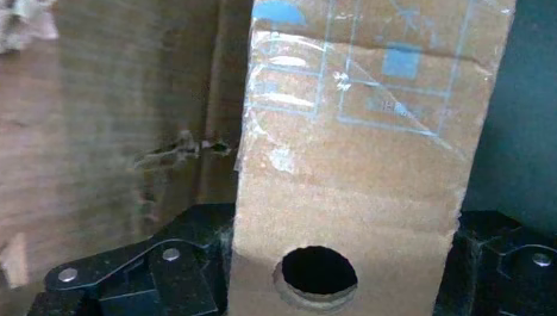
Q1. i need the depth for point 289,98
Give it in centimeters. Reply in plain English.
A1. The distance between the lens and point 289,98 is 11.9 centimeters.

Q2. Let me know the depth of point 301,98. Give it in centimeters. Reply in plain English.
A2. In camera coordinates, point 301,98 has a depth of 11.8 centimeters.

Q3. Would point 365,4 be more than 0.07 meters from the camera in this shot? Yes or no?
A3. yes

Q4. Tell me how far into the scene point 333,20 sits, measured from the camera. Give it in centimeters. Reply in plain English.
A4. Point 333,20 appears at a camera distance of 11.3 centimeters.

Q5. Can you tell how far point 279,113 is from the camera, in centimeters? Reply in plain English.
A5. Measured from the camera, point 279,113 is 12.0 centimeters away.

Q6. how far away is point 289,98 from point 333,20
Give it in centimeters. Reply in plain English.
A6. The 3D distance between point 333,20 and point 289,98 comes to 2.0 centimeters.

